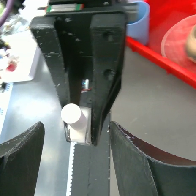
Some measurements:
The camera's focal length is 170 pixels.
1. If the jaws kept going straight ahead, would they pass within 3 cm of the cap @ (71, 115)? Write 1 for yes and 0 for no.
1
